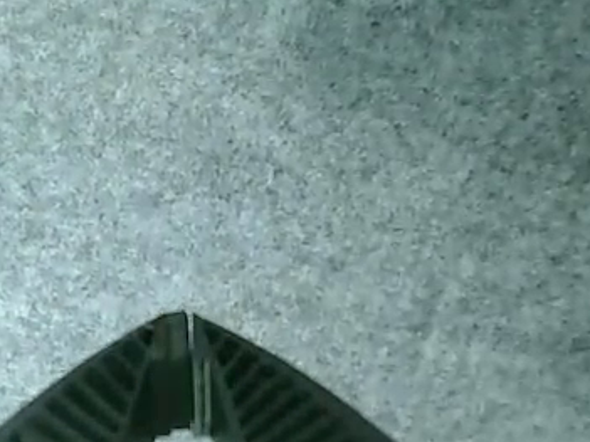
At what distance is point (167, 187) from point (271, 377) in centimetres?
9.1

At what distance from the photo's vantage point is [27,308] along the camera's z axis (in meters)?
0.203

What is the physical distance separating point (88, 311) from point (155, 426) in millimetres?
93

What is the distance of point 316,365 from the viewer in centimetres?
21.0

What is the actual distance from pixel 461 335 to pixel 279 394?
110 mm

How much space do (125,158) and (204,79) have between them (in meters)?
0.029

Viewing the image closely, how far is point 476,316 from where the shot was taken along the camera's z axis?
208 millimetres

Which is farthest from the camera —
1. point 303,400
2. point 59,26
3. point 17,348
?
point 17,348

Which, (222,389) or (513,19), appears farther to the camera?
(513,19)

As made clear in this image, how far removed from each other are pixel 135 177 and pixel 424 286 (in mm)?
81

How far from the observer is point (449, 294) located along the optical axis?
206 mm

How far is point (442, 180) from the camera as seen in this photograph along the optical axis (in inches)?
7.71

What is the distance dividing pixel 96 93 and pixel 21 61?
0.020 m

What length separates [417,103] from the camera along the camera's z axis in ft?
0.619

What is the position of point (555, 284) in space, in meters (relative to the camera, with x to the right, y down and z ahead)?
(0.068, 0.017, 0.206)

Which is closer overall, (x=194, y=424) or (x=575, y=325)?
(x=194, y=424)

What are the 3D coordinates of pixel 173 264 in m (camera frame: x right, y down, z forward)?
(-0.032, 0.012, 0.201)

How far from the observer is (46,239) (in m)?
0.197

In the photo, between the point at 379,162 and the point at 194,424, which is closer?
the point at 194,424

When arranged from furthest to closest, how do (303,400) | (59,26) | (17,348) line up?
(17,348) > (59,26) > (303,400)

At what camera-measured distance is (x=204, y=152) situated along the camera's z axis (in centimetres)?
19.2

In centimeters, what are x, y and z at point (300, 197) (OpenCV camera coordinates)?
(0.1, -0.6, 19.6)

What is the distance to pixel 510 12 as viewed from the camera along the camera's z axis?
7.25 inches
